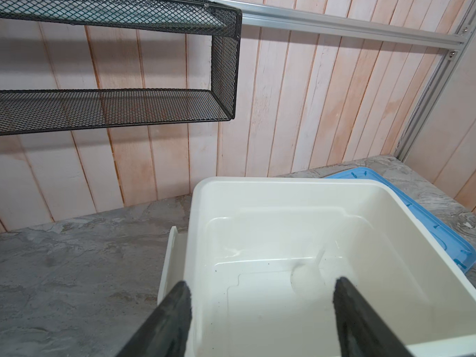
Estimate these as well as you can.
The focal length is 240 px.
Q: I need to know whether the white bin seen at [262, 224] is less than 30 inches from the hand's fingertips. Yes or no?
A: Yes.
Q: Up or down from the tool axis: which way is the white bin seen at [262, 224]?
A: Down.
